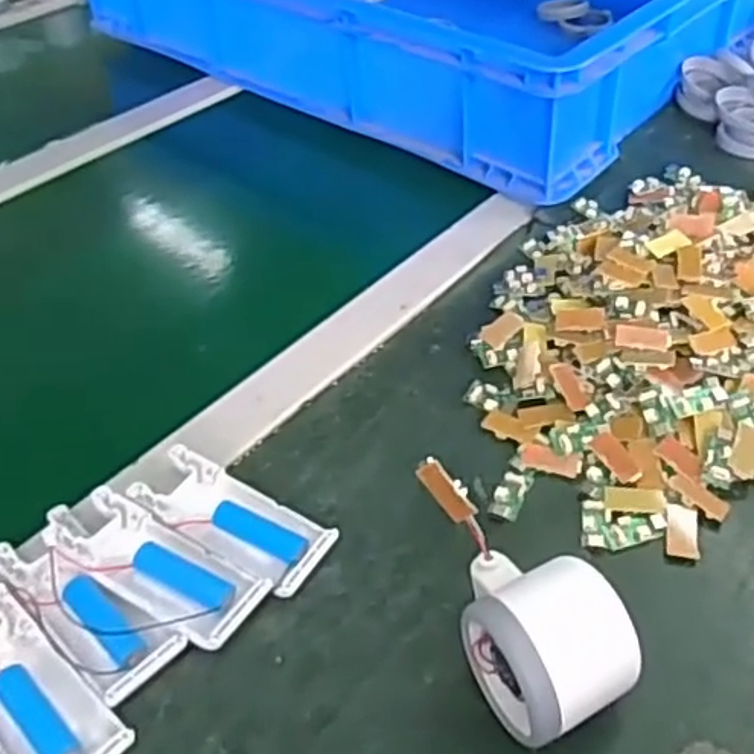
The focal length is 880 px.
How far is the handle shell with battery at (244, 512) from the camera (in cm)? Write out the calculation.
Edge pixels: (133, 482), (298, 591)
Physical span ≈ 9.9 cm
Span in the image = √((298 - 133)² + (591 - 482)²) = 198 px
Depth = focal length · physical span / span in the image = 880 · 9.9 / 198 = 44.0 cm
